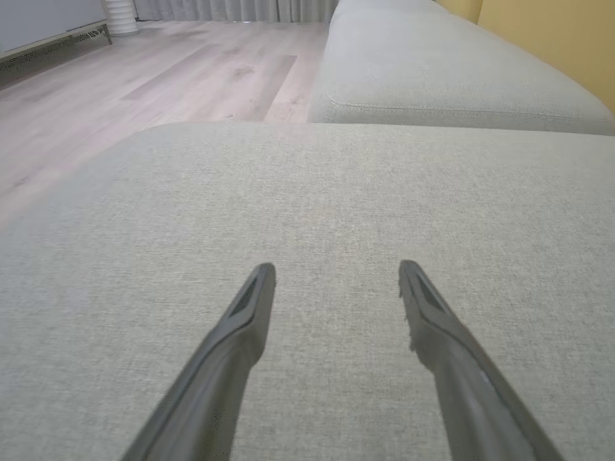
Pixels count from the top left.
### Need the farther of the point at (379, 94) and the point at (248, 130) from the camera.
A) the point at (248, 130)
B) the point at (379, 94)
B)

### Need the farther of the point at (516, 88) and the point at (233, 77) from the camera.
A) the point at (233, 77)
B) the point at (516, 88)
A)

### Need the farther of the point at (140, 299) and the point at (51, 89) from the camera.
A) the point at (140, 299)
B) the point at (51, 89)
B)

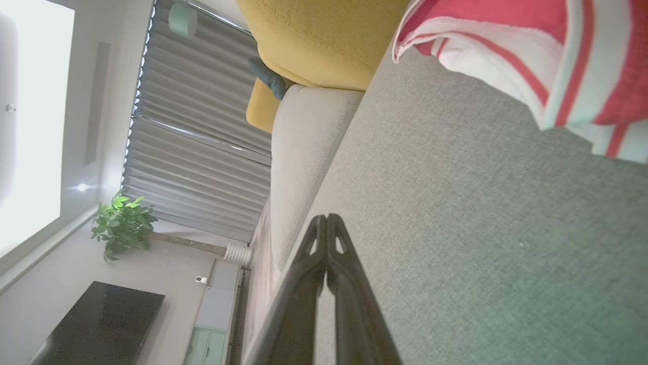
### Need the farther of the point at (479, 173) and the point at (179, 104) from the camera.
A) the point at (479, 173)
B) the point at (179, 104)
B)

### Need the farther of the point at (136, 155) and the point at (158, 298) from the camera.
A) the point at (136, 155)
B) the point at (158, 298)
A)

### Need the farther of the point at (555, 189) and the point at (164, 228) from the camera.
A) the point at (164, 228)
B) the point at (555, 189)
A)

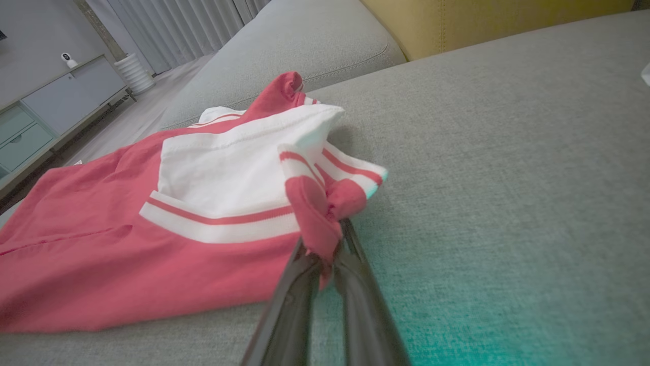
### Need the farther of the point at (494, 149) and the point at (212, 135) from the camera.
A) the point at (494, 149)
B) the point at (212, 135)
B)

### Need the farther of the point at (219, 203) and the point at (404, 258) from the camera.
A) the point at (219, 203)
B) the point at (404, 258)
A)

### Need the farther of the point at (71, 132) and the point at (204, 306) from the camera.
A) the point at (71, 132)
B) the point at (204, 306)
A)

